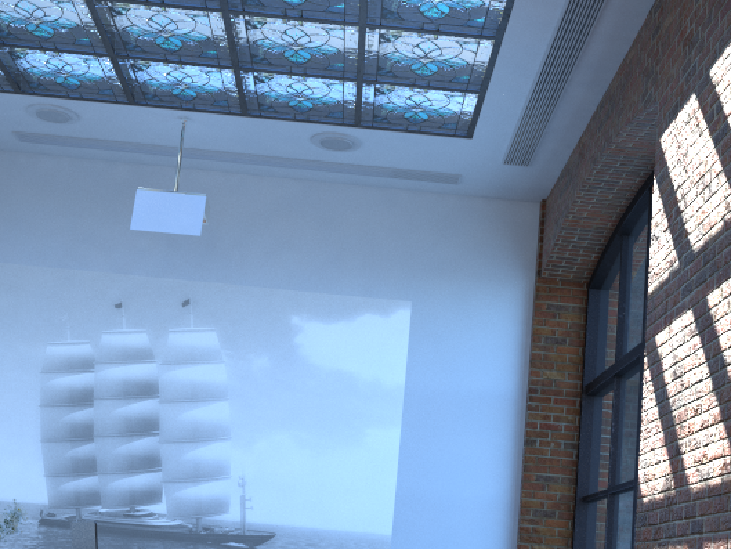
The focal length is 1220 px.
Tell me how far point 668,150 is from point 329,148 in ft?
12.0

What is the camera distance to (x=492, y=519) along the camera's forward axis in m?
9.09

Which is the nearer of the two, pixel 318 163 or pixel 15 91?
pixel 15 91

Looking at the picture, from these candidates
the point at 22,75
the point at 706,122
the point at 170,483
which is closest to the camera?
the point at 706,122

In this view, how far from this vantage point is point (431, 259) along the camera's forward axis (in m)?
9.57

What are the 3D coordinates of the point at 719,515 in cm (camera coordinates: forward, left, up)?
(426, -125, -85)

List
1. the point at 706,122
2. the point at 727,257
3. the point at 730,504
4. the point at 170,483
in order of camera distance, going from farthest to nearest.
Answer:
1. the point at 170,483
2. the point at 706,122
3. the point at 727,257
4. the point at 730,504

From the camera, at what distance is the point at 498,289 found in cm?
952

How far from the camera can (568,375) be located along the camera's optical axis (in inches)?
365

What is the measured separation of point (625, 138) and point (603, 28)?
68 cm

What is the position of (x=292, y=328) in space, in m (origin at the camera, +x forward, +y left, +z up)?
(9.40, 0.56, -0.42)

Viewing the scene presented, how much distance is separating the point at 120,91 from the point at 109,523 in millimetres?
3142

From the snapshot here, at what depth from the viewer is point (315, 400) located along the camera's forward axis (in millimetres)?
9271

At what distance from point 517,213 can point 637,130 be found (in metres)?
2.82

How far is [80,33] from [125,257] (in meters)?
2.40

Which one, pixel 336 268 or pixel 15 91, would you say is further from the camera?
pixel 336 268

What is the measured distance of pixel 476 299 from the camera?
9.50 metres

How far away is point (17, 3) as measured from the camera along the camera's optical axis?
23.6 ft

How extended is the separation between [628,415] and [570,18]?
8.39ft

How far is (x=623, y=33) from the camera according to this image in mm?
6788

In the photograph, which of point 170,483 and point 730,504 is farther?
point 170,483

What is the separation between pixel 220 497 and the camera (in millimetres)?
9074

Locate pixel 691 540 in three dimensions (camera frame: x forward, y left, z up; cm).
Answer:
(456, -124, -100)
